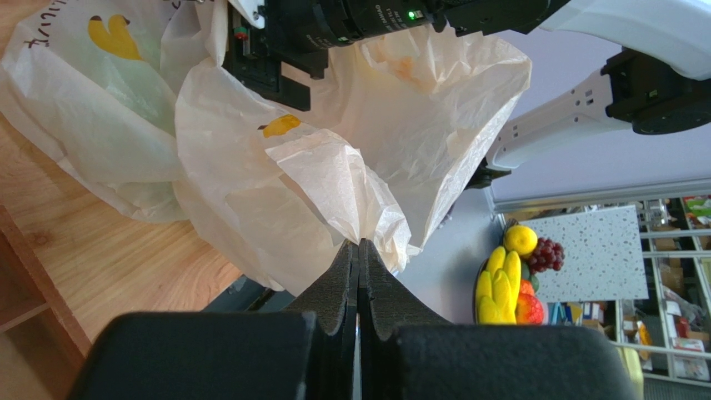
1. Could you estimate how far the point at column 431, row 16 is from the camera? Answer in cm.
21.7 cm
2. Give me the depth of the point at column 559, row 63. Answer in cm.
73.6 cm
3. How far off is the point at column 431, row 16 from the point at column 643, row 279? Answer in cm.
273.5 cm
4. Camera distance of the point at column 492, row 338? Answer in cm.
3.3 cm
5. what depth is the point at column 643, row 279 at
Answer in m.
2.243 m
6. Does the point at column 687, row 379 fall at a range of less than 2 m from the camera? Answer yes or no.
no
